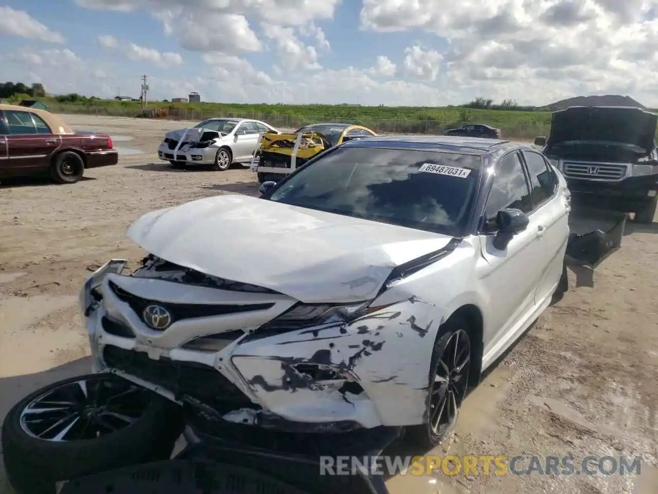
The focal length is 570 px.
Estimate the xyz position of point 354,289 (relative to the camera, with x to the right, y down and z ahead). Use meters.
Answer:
(0.11, 0.19, 2.54)

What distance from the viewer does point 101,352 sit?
9.57 ft

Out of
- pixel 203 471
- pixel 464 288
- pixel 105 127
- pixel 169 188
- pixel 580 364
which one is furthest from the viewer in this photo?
pixel 105 127

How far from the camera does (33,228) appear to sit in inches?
313

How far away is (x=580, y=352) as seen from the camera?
183 inches

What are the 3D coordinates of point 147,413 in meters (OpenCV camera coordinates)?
(-0.83, 0.76, 2.62)

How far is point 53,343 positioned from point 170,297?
2.27 m

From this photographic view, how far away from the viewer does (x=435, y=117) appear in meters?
68.0

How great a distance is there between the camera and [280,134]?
13.6 meters

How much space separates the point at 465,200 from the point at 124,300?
212 centimetres

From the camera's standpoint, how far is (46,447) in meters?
2.45

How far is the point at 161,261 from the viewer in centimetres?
322

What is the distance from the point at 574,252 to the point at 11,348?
6.37 m

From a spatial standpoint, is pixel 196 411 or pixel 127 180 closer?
pixel 196 411

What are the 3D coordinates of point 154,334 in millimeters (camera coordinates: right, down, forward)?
(-794, 398, 2604)

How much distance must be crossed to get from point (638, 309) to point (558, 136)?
23.3 feet

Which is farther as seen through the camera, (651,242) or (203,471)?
(651,242)

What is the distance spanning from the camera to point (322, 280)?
2545 millimetres

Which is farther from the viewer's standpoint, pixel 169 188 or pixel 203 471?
pixel 169 188

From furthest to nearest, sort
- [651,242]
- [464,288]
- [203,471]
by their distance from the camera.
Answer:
[651,242] → [464,288] → [203,471]

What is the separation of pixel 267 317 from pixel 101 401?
3.39ft

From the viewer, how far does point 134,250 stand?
6.86 m

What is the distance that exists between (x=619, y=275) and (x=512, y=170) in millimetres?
3564
